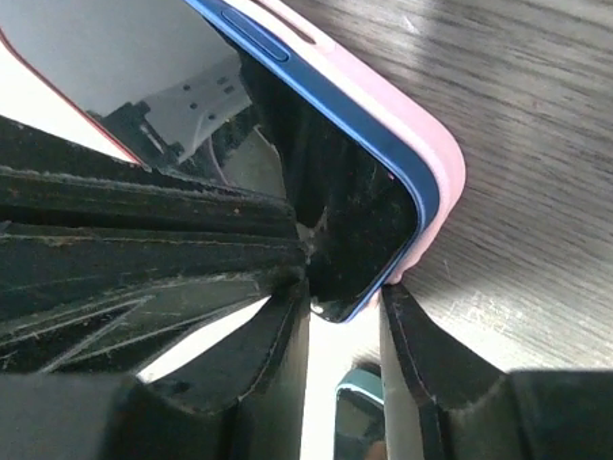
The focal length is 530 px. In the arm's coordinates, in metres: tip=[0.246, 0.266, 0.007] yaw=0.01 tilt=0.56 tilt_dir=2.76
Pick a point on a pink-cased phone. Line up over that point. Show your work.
Pink-cased phone: at (411, 124)
Spot straight below the gripper: (344, 290)
Error right in the picture ≈ 0.019 m
Error up in the picture ≈ 0.057 m
Picture right, in the arm's axes = (cos(yaw), sin(yaw)) = (cos(0.01), sin(0.01)) = (1.000, 0.010)
Picture up, in the arm's axes = (-sin(yaw), cos(yaw)) = (-0.010, 1.000)
Move = error right · picture right + error up · picture up = 0.019 · (1.000, 0.010) + 0.057 · (-0.010, 1.000) = (0.018, 0.057) m
Target = tip + move = (0.246, 0.266) + (0.018, 0.057) = (0.264, 0.323) m
Distance to move = √(0.018² + 0.057²) = 0.060 m
Lined up before the move (within 0.02 m)? 0.060 ≥ 0.02, so no
